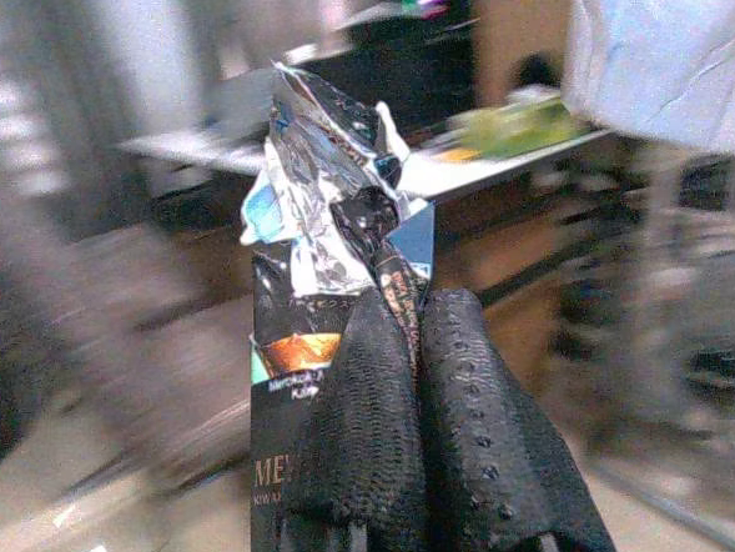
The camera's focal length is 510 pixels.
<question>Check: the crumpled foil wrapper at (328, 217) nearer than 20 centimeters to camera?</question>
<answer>yes</answer>
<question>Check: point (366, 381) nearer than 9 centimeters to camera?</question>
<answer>yes</answer>
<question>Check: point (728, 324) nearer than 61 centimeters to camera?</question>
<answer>no</answer>
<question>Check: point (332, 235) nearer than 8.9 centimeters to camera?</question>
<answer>no</answer>
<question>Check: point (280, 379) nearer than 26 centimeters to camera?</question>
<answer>yes</answer>
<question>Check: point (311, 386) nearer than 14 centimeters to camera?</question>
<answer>yes</answer>
